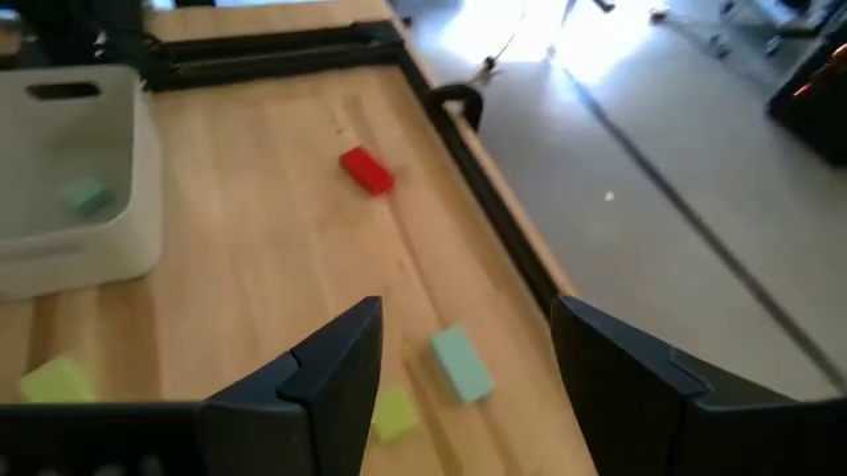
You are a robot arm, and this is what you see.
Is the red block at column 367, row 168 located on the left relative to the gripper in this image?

Yes

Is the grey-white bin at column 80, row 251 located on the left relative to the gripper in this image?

Yes

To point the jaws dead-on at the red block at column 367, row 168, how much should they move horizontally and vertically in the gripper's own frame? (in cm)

The in-plane displacement from the gripper axis to the red block at column 367, row 168 amounts to 8.3 centimeters left and 3.9 centimeters down.

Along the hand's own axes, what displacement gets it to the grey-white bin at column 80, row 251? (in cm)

Go 28.0 centimeters left, 6.8 centimeters down and 20.4 centimeters forward.

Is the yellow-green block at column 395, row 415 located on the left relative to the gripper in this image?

Yes

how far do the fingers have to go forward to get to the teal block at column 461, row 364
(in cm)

Estimated 20.4 centimeters.

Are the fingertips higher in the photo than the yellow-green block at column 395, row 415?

Yes.

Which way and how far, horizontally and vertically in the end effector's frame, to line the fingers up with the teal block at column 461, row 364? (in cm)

Aligning the claw with the teal block at column 461, row 364 in gripper coordinates takes 1.3 centimeters right and 16.9 centimeters down.

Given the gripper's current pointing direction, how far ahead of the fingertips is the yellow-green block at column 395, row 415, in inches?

6.0 inches more.

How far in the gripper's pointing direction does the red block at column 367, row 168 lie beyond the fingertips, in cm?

37.5 centimeters more.

